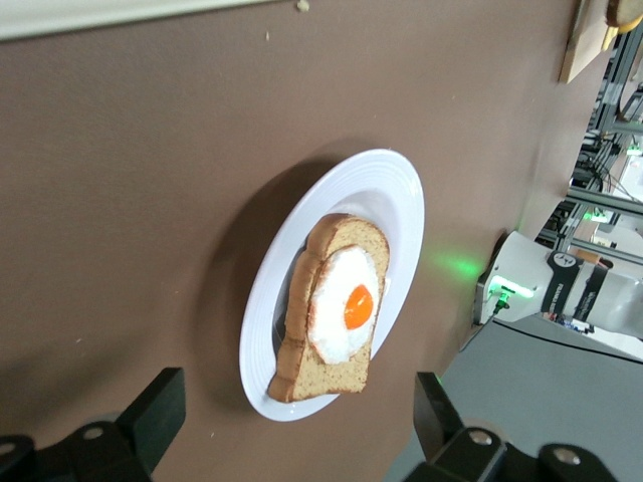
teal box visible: no
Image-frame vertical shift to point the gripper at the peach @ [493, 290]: not visible
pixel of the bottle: not visible
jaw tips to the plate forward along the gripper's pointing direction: 15.2 cm
